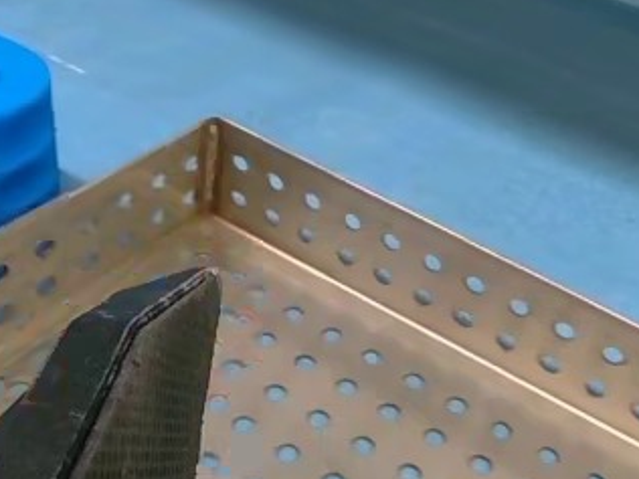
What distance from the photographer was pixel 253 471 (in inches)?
7.97

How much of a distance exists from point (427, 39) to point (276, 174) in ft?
0.60

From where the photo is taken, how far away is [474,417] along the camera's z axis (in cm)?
22.3

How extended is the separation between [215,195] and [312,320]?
0.06m

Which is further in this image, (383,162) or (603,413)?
(383,162)

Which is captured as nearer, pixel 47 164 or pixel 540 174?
pixel 47 164

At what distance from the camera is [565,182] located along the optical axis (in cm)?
32.0

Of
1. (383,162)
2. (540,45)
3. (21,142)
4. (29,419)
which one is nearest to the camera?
(29,419)

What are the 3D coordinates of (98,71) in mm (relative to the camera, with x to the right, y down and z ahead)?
(-94, -72, 344)

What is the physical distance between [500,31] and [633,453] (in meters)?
0.27

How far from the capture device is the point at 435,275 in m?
0.24

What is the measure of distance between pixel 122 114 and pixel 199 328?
0.25 metres

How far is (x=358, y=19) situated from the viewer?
41.5cm

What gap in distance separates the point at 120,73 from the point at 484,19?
206 mm

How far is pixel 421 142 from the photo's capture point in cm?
33.1

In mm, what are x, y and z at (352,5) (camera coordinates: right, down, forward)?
(19, -129, 428)

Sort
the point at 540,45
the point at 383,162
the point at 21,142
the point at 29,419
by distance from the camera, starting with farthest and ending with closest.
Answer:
the point at 540,45, the point at 383,162, the point at 21,142, the point at 29,419

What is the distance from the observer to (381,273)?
0.25 meters

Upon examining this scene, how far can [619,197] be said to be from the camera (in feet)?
1.04

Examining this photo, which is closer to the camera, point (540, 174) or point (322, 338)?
point (322, 338)

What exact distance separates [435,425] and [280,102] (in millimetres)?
172

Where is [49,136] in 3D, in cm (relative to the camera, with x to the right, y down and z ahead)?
(-7.8, -3.0, 23.5)

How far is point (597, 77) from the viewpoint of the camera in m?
0.40
